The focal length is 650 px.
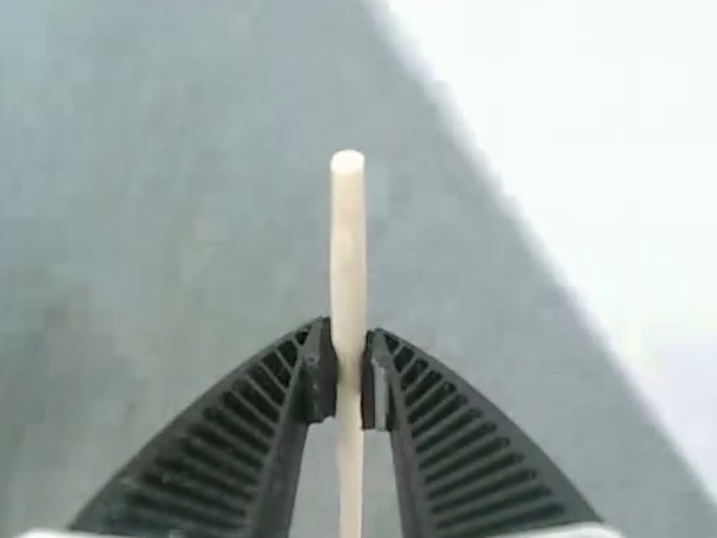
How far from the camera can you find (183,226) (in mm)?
449

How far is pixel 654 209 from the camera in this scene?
1.496 feet

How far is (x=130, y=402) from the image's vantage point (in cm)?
38.2

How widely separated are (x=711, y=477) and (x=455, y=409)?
478mm

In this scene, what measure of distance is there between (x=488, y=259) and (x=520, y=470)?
449mm

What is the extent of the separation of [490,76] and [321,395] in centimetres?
45.4

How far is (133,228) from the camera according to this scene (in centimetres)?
43.8

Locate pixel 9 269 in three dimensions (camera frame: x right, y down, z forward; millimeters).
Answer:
(-211, 0, 404)

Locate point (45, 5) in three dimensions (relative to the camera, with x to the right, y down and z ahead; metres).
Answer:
(-0.238, -0.201, 0.498)

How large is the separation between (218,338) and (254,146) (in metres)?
0.162

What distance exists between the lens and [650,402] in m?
0.511

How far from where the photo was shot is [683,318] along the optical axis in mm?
468

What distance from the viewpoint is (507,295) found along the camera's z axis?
1.710ft

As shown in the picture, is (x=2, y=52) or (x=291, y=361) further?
(x=2, y=52)

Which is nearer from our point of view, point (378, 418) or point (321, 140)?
point (378, 418)

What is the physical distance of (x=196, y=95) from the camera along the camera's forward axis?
1.667 ft

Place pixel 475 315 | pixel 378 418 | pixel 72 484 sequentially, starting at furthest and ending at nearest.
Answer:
pixel 475 315 → pixel 72 484 → pixel 378 418

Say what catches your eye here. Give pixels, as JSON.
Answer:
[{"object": "held chopstick", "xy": [348, 226]}]
